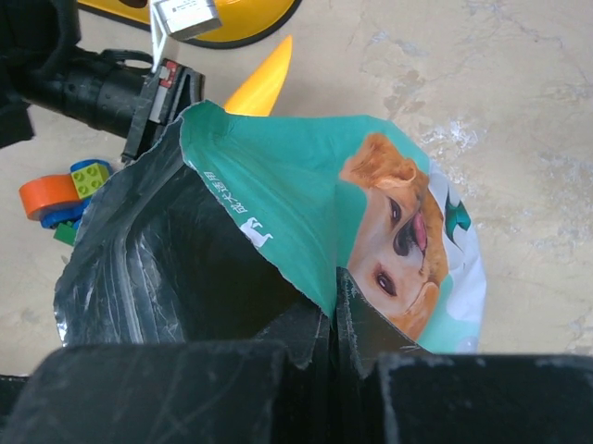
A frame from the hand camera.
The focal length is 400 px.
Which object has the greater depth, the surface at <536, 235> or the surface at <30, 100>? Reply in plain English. Depth comparison of the surface at <536, 235> and the surface at <30, 100>: the farther is the surface at <536, 235>.
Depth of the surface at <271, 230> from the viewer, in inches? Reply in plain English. The z-distance from the camera to the surface at <271, 230> is 4.0 inches.
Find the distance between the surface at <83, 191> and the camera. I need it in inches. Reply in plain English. Along the camera's viewing axis, the surface at <83, 191> is 18.5 inches out.
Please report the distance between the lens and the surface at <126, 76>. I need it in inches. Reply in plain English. The surface at <126, 76> has a depth from the camera of 13.9 inches.
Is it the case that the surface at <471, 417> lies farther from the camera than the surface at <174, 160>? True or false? false
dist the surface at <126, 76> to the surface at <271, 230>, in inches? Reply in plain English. The direct distance between the surface at <126, 76> and the surface at <271, 230> works out to 12.2 inches.
